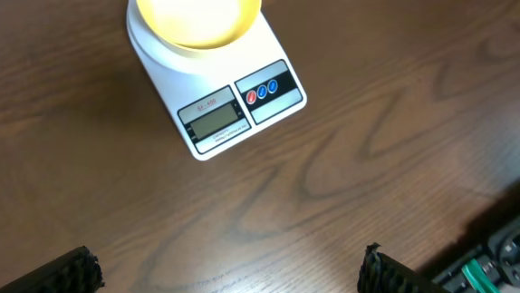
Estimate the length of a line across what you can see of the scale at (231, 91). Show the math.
True span ~ 15.0 cm
Edge pixels: (156, 87), (268, 26)
Apparent span = sqrt((268 - 156)**2 + (87 - 26)**2) = 128 px
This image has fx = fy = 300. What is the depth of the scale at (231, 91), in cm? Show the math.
Depth = focal length * true span / apparent span = 300 * 15.0 / 128 = 35.2 cm
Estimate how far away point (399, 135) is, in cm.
37.7
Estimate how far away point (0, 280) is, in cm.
30.0
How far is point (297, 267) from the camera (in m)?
0.341
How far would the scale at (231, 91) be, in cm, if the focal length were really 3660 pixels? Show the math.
Depth = focal length * true span / apparent span = 3660 * 15.0 / 128 = 428.9 cm
